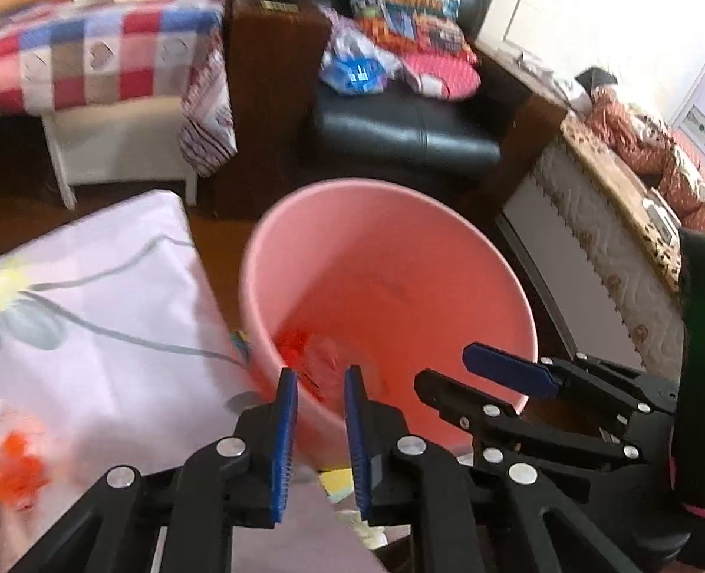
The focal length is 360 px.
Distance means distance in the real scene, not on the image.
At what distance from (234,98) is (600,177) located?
3.012 ft

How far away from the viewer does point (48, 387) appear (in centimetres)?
15.3

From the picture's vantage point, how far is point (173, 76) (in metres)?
0.567

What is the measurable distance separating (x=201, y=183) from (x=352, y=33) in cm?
55.9

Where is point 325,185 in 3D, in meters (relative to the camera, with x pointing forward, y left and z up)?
(0.276, 0.021, 0.079)

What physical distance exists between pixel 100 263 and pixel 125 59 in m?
0.561

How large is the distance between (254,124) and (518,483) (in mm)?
749

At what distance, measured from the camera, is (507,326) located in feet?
0.940

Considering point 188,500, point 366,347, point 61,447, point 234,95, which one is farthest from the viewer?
point 234,95

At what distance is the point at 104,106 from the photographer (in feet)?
1.783

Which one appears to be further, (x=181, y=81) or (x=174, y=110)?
(x=174, y=110)

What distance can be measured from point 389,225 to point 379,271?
6.0cm

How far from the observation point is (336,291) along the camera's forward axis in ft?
1.300

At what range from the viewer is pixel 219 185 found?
0.775m

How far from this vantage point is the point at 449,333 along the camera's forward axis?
14.10 inches

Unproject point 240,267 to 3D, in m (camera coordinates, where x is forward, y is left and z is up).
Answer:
(0.824, 0.263, 0.045)

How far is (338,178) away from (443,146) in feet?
0.896

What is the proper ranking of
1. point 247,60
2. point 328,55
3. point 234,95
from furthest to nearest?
point 328,55 > point 234,95 > point 247,60

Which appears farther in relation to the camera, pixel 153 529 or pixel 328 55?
pixel 328 55

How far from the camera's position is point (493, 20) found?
105.8cm

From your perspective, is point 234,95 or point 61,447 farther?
point 234,95

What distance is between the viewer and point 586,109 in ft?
3.482

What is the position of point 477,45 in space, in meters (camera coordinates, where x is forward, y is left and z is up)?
(0.928, -0.416, 0.764)
